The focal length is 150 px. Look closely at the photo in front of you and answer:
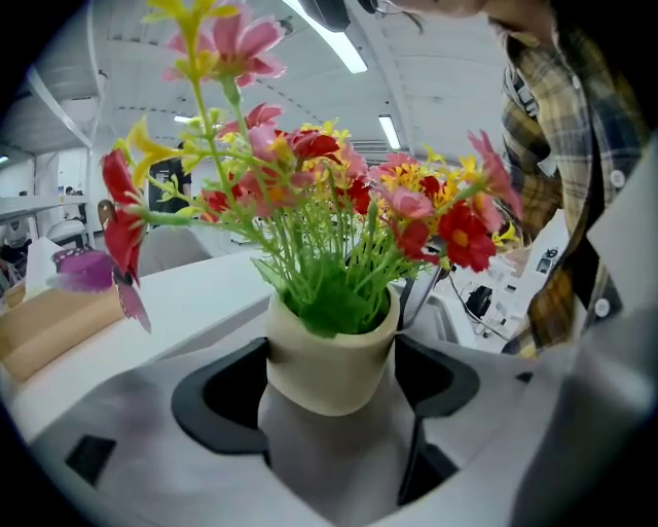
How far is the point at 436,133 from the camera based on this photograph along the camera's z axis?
87.40 inches

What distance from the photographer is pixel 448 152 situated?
2763 mm

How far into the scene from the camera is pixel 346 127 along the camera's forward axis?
108.85 inches

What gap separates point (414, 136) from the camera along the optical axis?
256.8 centimetres

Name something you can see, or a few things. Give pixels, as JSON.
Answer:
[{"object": "tan box", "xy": [52, 330]}, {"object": "cream pot", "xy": [331, 359]}]
